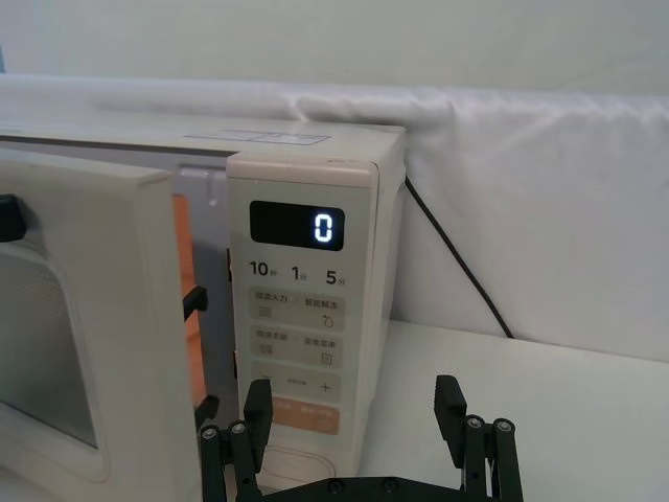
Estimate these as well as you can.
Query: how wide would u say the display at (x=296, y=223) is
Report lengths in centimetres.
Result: 2.3 centimetres
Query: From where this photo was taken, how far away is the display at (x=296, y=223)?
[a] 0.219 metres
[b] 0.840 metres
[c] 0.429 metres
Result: a
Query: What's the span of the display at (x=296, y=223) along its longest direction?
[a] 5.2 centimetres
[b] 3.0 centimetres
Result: a
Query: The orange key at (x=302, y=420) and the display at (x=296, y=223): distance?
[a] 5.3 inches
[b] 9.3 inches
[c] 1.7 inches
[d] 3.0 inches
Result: a
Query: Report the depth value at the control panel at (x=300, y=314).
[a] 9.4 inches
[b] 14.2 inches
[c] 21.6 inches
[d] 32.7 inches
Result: a
